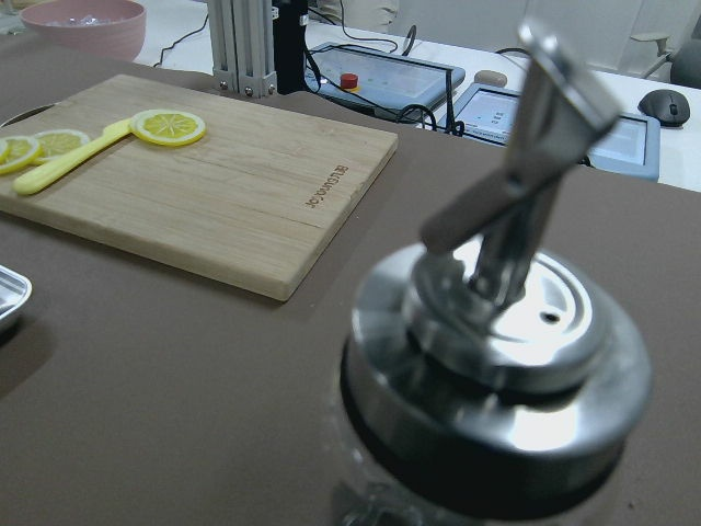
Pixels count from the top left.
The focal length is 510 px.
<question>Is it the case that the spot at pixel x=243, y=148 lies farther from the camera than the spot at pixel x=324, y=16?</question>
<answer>No.</answer>
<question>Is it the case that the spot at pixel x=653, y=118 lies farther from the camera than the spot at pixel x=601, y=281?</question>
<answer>Yes.</answer>
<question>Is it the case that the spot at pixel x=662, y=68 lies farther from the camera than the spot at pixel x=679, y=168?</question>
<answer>Yes.</answer>
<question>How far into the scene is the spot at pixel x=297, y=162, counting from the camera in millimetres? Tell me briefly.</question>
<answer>433 mm.</answer>
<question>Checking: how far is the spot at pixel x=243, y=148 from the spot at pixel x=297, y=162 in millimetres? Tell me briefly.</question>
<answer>My estimate is 53 mm.</answer>
